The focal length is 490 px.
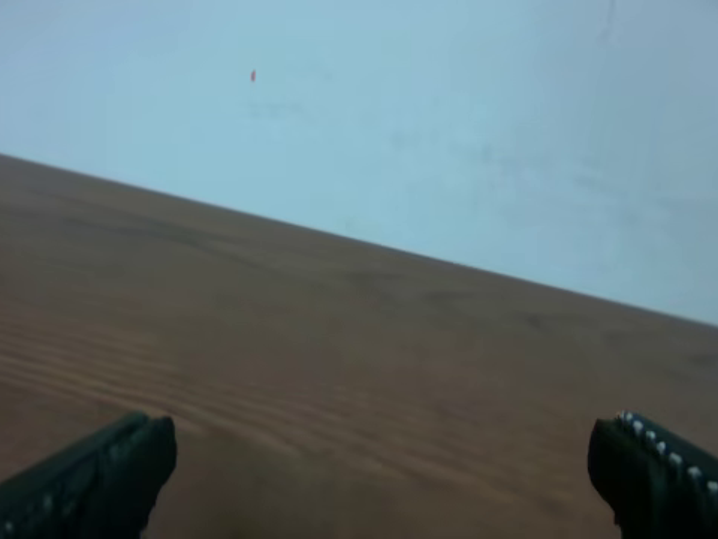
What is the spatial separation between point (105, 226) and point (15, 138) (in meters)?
0.217

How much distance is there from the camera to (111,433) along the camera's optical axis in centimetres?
8.7

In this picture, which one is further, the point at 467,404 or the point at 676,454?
the point at 467,404

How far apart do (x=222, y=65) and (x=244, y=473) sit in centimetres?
44.3

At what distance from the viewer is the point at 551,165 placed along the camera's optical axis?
1.824 ft

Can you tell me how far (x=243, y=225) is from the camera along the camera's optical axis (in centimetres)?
59.5

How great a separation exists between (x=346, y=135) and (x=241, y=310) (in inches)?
9.75

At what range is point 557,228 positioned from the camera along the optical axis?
58.7cm

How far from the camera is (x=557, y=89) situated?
521 mm

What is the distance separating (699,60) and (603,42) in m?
0.105

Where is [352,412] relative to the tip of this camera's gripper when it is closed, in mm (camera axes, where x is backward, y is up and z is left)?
(-264, -72, 9)

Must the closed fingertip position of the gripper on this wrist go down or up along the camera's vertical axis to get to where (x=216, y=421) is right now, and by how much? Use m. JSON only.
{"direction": "down", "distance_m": 0.067}

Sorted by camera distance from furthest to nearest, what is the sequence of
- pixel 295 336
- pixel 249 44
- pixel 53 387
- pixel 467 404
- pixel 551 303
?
1. pixel 551 303
2. pixel 249 44
3. pixel 295 336
4. pixel 467 404
5. pixel 53 387

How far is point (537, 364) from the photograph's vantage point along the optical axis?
1.509 feet

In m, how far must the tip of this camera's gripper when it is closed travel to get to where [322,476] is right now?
0.232

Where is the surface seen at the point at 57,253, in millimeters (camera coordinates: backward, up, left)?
(-464, 15, 280)

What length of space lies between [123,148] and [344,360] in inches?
16.00

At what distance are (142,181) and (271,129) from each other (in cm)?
18.3

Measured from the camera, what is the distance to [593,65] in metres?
0.506

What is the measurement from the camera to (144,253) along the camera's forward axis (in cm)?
49.5

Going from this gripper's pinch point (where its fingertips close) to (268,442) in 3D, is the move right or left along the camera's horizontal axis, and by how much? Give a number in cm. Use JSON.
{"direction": "left", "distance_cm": 6.3}

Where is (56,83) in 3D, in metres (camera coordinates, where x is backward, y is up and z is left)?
(-0.583, 0.218, 0.354)

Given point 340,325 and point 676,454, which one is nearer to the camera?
point 676,454

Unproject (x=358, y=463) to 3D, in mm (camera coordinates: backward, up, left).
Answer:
(-319, -127, 0)

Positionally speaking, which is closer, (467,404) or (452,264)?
(467,404)

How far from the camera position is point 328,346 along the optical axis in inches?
16.64

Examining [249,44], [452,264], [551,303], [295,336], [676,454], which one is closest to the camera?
[676,454]
